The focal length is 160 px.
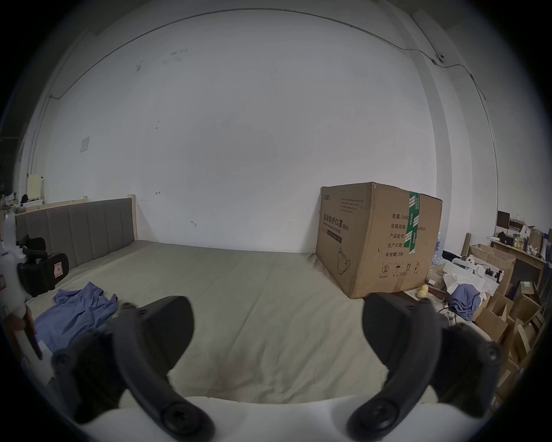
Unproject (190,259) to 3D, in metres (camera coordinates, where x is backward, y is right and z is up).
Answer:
(-0.888, -0.516, -0.230)

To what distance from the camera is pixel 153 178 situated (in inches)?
41.09

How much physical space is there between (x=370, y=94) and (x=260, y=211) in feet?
4.715

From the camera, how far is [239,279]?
733 millimetres

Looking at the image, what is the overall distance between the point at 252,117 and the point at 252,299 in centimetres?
114.6

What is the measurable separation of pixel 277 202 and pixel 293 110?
71.4 centimetres

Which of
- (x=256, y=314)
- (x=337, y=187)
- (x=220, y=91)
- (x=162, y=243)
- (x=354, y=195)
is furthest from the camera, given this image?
(x=162, y=243)

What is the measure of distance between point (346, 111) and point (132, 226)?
78.67 inches

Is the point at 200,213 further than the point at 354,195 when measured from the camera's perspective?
Yes

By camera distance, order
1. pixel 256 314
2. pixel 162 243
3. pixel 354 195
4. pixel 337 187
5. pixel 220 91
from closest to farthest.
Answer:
pixel 256 314
pixel 354 195
pixel 337 187
pixel 220 91
pixel 162 243

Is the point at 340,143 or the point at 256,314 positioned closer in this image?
the point at 256,314

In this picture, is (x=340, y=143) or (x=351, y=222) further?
(x=340, y=143)

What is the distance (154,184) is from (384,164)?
1.895m

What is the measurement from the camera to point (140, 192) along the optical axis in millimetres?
1049

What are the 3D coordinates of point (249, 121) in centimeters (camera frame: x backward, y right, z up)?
(-103.3, -18.6, 71.7)

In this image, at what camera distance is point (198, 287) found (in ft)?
2.025

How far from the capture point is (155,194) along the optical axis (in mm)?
1067

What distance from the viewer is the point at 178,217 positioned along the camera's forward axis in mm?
1111

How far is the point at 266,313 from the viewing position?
51.2 centimetres

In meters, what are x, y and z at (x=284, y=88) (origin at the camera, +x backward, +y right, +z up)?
(-0.996, 0.070, 1.025)

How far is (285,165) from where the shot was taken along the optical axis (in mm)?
1104

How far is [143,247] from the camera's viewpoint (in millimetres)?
944

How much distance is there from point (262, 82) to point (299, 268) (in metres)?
1.385
